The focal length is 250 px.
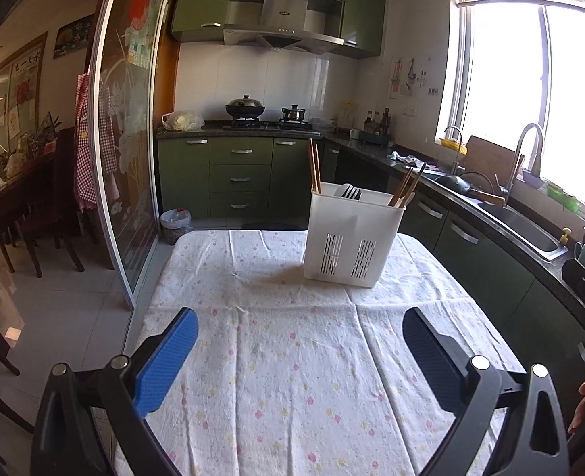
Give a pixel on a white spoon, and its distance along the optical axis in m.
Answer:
(344,190), 0.394 m

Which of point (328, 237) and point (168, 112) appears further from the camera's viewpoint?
point (168, 112)

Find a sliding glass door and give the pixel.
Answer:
(128,146)

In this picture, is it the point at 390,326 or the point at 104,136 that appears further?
the point at 104,136

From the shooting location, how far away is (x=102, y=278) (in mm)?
1288

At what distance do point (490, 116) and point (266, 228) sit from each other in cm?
188.7

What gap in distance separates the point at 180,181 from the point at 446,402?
1.972 metres

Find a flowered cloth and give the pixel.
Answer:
[302, 360]

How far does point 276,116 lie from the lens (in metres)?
2.156

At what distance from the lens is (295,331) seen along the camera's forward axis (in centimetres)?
32.9

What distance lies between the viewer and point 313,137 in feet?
5.871

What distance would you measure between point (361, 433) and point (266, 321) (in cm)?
20.1

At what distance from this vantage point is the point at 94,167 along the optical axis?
74.4 cm

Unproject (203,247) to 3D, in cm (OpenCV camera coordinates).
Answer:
(-18.2, 1.9, 48.7)

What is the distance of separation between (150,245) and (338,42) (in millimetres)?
2098

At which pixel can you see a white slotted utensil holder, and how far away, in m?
(354,239), 0.378 m

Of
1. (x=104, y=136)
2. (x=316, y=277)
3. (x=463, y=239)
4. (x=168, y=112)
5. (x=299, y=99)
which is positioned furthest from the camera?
(x=299, y=99)

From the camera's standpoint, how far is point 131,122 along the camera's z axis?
1.082 meters

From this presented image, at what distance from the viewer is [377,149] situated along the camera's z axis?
4.993 feet

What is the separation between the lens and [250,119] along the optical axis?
186.0cm

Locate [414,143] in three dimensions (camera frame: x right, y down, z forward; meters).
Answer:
(0.905, -0.714, 1.603)
